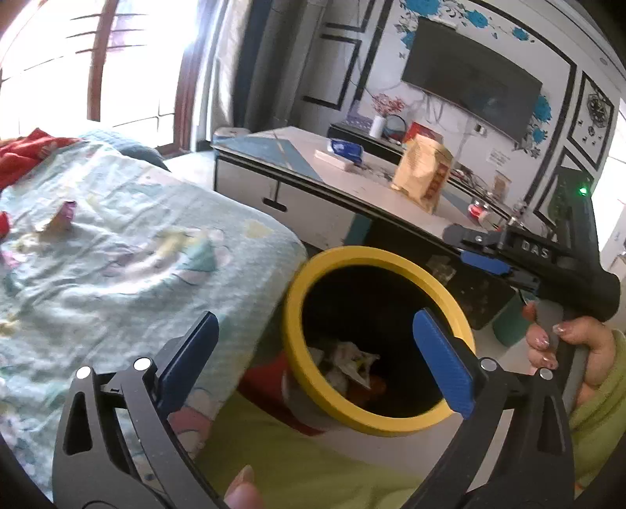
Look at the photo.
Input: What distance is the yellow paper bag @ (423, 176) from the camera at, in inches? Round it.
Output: 30
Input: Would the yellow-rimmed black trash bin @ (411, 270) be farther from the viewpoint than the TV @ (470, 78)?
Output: no
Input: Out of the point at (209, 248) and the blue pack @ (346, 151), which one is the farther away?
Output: blue pack @ (346, 151)
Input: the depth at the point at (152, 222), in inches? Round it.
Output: 8
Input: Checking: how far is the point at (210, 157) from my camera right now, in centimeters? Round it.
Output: 180
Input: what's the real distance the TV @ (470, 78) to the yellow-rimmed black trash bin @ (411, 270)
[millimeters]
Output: 2174
